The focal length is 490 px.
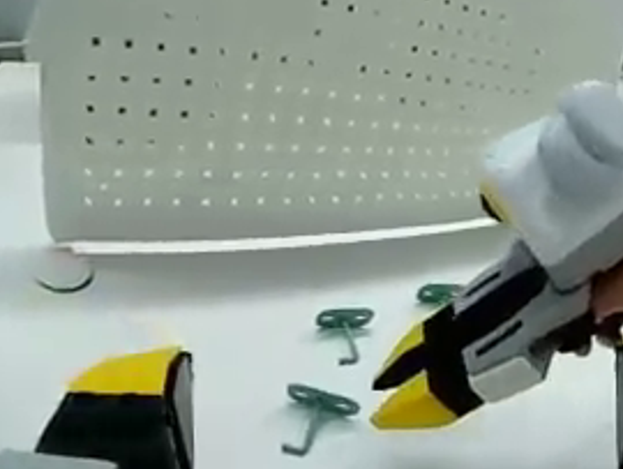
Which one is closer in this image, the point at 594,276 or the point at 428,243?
the point at 594,276

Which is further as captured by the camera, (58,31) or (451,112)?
(451,112)

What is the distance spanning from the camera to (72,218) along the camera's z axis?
37.6 centimetres

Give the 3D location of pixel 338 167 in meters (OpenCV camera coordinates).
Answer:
(0.025, -0.063, 0.459)

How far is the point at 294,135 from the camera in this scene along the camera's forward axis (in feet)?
1.387

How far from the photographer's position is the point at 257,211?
1.464 feet

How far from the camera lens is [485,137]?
52.3 cm

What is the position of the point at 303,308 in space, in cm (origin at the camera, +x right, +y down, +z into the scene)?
(-0.8, 6.0, 39.6)

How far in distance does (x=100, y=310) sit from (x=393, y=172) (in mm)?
310

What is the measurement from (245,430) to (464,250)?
0.342 meters

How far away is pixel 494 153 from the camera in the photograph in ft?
0.683

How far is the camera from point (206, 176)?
40.8 cm

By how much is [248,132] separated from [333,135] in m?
0.082

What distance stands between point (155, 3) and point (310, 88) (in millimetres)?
152

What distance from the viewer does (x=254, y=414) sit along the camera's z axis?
28.7 cm

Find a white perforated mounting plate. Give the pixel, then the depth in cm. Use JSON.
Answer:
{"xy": [314, 79], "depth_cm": 40.3}

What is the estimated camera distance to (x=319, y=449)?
27.0 centimetres
